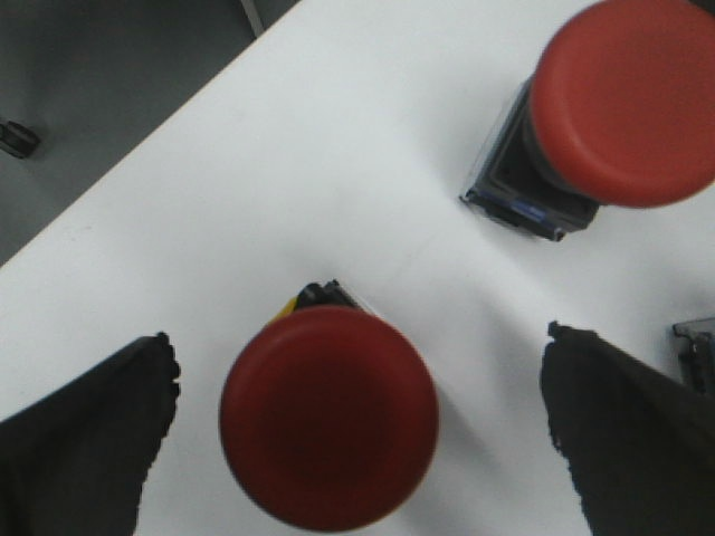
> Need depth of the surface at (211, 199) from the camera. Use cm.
17
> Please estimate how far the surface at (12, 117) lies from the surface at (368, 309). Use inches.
39
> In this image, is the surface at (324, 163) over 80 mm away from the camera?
Yes.
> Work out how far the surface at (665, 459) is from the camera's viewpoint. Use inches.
3
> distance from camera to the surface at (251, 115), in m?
0.17
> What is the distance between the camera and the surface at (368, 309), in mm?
168
